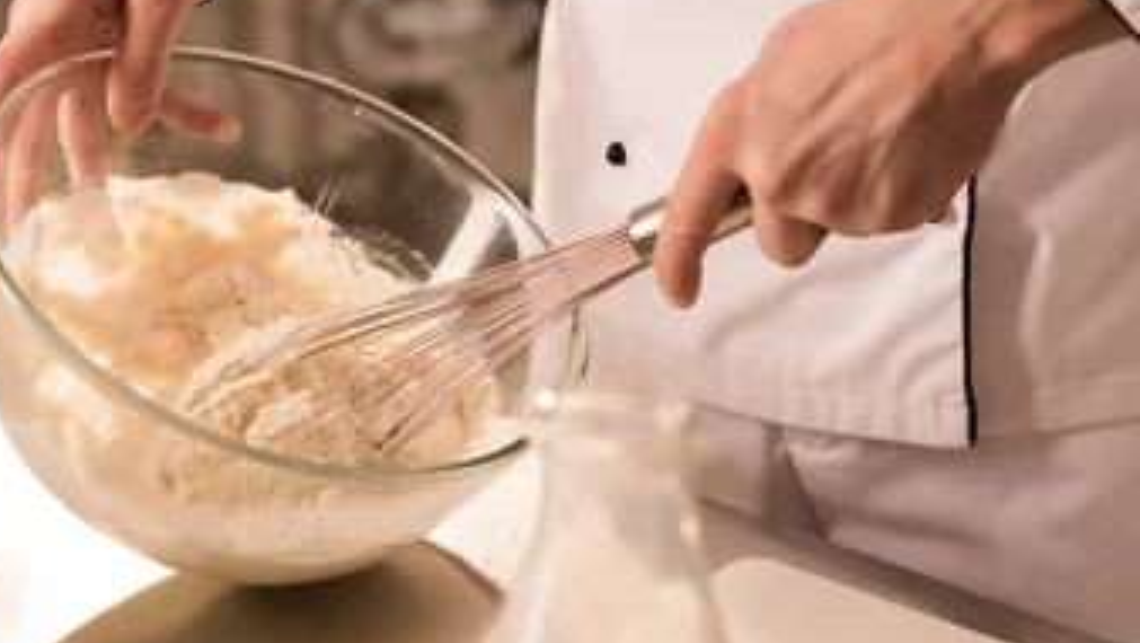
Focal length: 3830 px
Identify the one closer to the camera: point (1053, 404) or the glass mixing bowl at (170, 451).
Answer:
glass mixing bowl at (170, 451)
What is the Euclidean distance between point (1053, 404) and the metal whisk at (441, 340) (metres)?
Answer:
0.31
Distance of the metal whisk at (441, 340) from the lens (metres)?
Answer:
1.36
